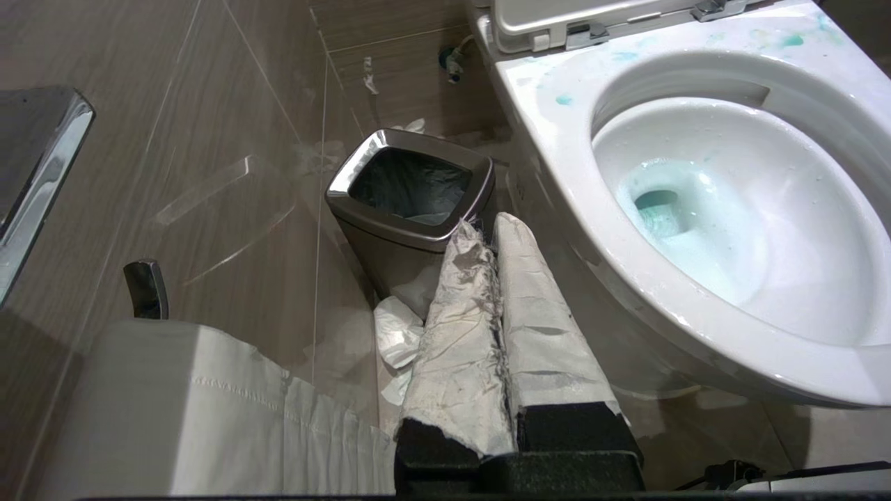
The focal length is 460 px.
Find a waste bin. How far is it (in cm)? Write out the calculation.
Location: (413, 181)
Endpoints: (366, 272), (436, 138)
Size in pixels = √((436 − 366)² + (272 − 138)²) = 151 px
True size ≈ 23.6 cm
Depth = focal length × true size ÷ size in pixels = 460 × 23.6 ÷ 151 = 71.9 cm
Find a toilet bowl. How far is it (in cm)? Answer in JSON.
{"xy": [700, 186], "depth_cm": 58.5}
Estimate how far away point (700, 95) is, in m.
0.568
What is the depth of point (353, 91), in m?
1.019
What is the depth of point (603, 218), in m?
0.431
